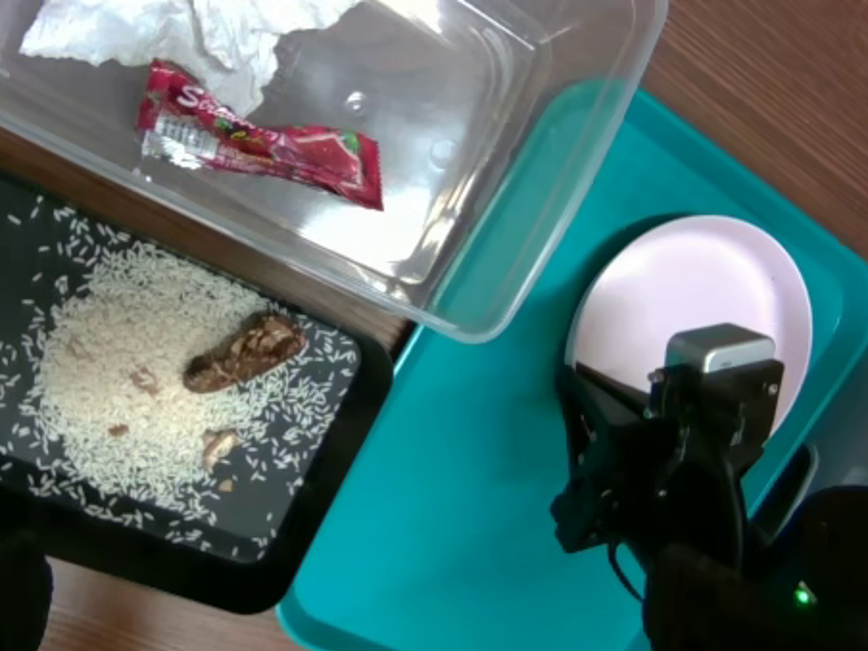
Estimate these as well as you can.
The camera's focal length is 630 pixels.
* **the plate at x=703, y=275 left/right of gripper:** right
* **left/right shift for the teal tray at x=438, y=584 (centimetres; positive means right):** +6.3
* **the plate at x=703, y=275 along-axis offset from the gripper tips (centimetres):** 32.2
